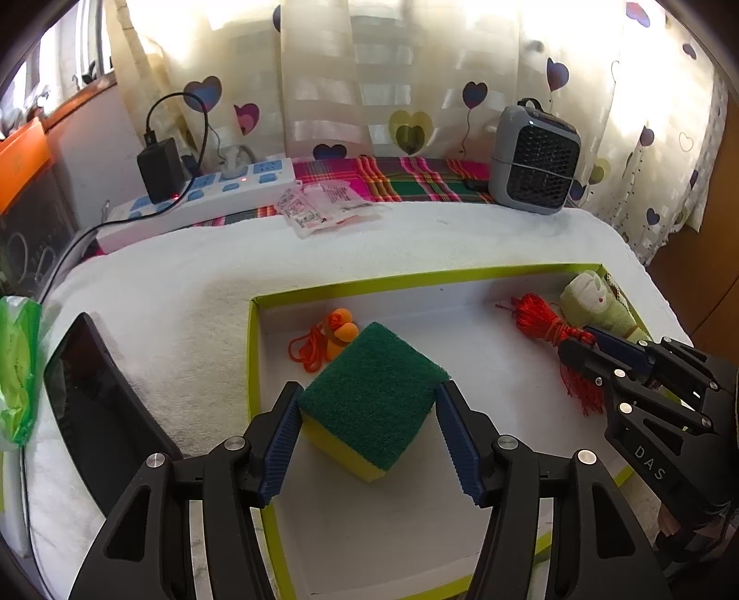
**Question:** From the camera, how far is the tray at x=415, y=280 in millimeters? Number only. Don't guess: give N/A if it isn't shown.
**Answer:** 158

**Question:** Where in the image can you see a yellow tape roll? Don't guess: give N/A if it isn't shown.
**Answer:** N/A

**Question:** Please compute the straight-line distance between pixel x=584, y=358 and the orange charm at x=340, y=329. Report lengths in millimeters. Number only. Don't guess: give N/A if it isn't shown.
**Answer:** 140

**Question:** What's the depth of pixel x=401, y=354 in this frame in millimeters? Number only.
**Answer:** 123

**Question:** Is the sponge less than 300 millimetres from the camera? Yes or no? Don't guess: give N/A if it isn't shown.
**Answer:** Yes.

**Question:** Estimate how far from the lens pixel x=180, y=142 is. Report lengths in millimeters. Number only.
**Answer:** 261

